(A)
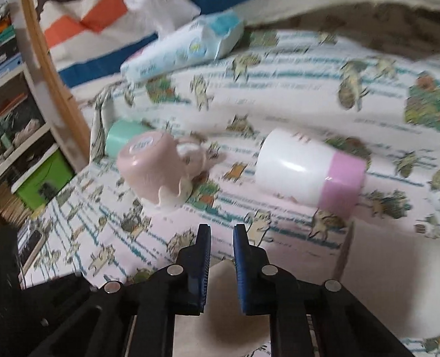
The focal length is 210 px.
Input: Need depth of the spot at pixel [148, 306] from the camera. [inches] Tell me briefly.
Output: Depth: 2.3 in.
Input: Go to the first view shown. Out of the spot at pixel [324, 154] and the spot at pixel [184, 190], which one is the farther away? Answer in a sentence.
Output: That's the spot at pixel [184, 190].
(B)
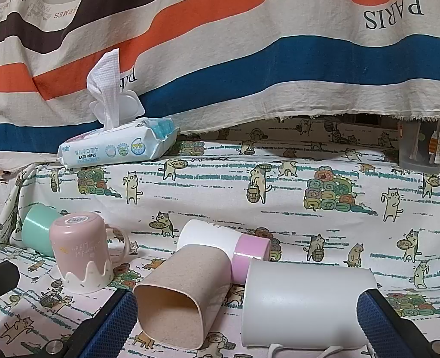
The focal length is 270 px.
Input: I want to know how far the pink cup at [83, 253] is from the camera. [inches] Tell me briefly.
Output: Maybe 11.5 in.
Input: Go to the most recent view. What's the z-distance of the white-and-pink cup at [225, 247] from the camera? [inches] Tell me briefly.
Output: Close to 12.0 in.
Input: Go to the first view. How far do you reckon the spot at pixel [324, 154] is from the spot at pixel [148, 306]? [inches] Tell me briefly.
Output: Looks like 7.3 in.
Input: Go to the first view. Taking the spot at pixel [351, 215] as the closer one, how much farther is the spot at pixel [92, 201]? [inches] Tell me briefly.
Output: Around 6.3 in, I think.
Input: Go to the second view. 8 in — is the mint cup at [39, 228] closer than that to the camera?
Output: no
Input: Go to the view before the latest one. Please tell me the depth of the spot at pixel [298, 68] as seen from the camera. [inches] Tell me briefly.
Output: Estimated at 7.6 in.
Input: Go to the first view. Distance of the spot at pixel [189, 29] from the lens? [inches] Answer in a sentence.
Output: The spot at pixel [189, 29] sits about 8.7 in away.
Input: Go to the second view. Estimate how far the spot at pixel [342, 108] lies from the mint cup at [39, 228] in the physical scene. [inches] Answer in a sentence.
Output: The distance is about 21.3 in.
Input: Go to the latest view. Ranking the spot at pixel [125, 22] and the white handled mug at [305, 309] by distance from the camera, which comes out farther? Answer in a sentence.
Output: The spot at pixel [125, 22] is further.
